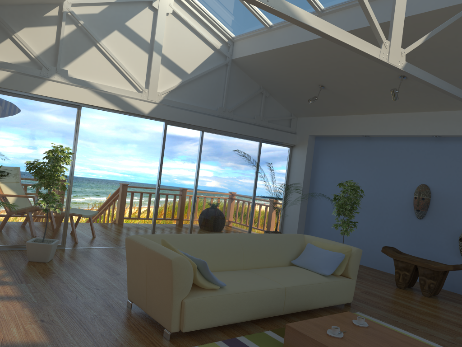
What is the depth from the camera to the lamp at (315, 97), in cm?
653.3
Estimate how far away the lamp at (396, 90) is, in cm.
544.1
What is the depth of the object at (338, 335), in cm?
297.3
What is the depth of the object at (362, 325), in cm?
326.1
